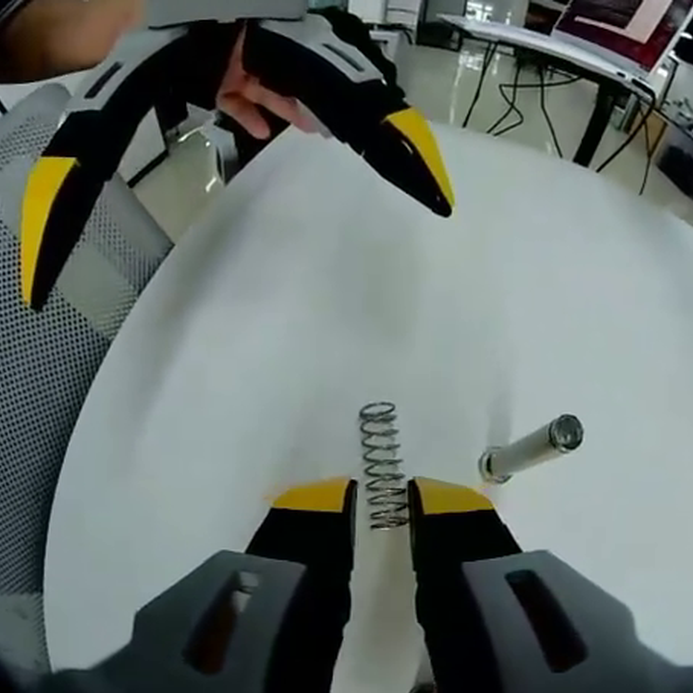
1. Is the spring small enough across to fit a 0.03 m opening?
yes
